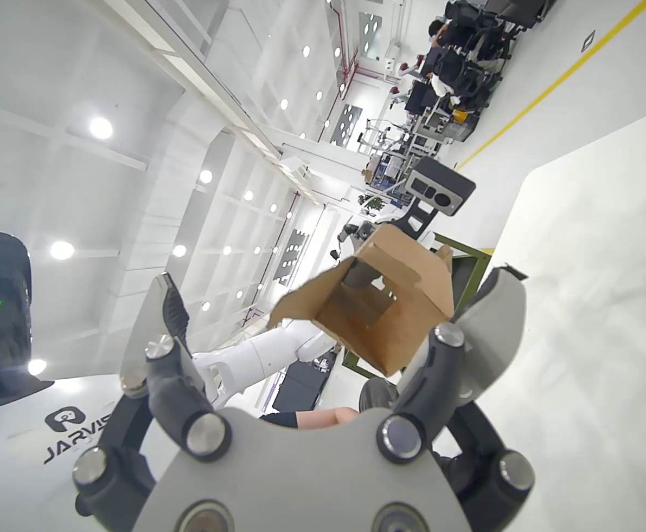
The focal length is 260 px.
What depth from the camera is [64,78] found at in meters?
2.40

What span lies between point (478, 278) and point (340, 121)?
609.4 cm

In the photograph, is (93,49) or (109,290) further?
(109,290)

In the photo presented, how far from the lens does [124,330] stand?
3845 millimetres

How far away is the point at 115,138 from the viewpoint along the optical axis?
307.2 centimetres

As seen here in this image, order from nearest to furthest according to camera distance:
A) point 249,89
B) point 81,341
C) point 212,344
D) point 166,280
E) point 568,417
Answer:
point 166,280 → point 568,417 → point 81,341 → point 249,89 → point 212,344

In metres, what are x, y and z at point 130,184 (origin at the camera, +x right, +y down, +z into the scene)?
(-2.719, -1.141, 3.409)

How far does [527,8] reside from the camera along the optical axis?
196.6cm

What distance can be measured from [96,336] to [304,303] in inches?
190.19

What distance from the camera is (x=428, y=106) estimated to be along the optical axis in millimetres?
2979

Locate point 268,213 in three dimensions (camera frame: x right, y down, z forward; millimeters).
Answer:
(-1377, -1271, 6209)

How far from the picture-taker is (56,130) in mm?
2508

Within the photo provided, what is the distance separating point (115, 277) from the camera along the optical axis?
3.56 metres

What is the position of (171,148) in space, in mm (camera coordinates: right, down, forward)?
(-2148, -1641, 3430)

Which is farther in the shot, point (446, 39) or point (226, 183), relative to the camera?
point (226, 183)

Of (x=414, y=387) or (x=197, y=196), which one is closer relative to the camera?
(x=414, y=387)

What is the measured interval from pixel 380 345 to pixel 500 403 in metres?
0.34

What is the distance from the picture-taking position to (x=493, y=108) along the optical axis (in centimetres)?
270.8

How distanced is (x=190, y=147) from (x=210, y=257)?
2.11 meters

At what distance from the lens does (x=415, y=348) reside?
0.668 feet

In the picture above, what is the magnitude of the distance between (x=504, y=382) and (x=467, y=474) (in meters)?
0.46

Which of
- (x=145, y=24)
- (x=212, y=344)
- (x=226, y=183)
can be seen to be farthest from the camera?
(x=212, y=344)

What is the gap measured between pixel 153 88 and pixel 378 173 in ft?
11.95
